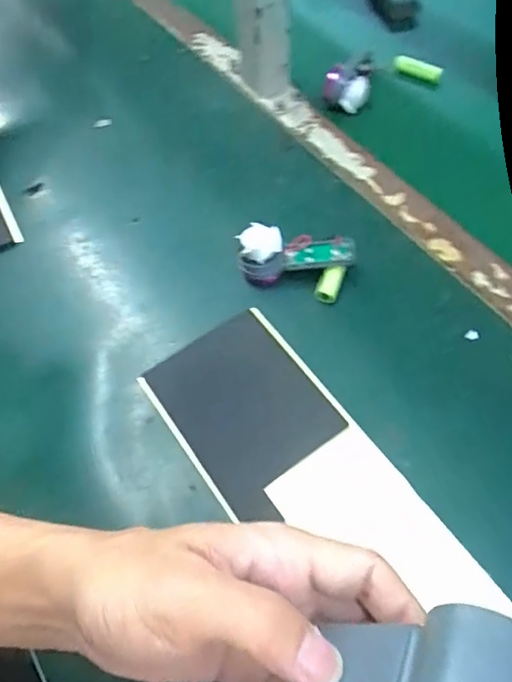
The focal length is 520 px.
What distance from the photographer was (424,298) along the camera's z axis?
0.420m

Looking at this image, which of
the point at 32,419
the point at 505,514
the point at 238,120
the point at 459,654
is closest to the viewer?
the point at 459,654

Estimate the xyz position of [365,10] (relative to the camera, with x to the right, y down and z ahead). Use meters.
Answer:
(0.134, -0.405, 0.641)

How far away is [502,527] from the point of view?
33.1 centimetres

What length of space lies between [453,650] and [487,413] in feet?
0.763

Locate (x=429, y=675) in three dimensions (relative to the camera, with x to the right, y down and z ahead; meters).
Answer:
(0.054, 0.105, 0.164)

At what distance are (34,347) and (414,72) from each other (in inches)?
18.50

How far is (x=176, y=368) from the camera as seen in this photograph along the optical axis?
0.398 m

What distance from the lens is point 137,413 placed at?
387 mm

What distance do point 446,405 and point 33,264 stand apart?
0.367 m

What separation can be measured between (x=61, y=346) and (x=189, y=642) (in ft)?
0.966

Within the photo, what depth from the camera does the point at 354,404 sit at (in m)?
0.376

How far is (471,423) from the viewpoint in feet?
1.194

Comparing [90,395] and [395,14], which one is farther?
[395,14]

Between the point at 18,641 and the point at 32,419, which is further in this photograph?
the point at 32,419

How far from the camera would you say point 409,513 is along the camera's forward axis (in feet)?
1.078

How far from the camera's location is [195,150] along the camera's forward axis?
21.65 inches

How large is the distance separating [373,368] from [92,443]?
214 mm

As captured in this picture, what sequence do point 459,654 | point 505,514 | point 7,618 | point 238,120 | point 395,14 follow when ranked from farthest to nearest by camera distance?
1. point 395,14
2. point 238,120
3. point 505,514
4. point 7,618
5. point 459,654

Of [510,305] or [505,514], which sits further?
[510,305]

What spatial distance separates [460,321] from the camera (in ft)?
1.342

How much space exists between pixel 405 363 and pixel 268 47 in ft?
1.124

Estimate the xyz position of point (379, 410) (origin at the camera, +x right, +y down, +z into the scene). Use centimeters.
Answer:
(8.8, 5.0, 37.4)
